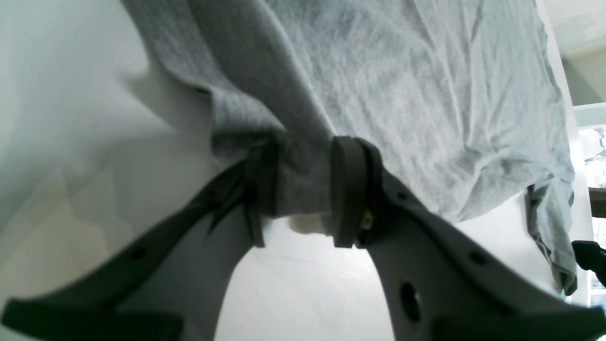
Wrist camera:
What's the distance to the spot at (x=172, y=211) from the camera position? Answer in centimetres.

9.5cm.

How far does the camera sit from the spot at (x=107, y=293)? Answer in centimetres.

4.9cm.

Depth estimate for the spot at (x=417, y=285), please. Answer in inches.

2.7in.

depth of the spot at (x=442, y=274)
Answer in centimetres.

6.1cm.

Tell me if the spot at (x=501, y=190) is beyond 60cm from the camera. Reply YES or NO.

NO.

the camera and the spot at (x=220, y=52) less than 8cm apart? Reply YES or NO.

NO.

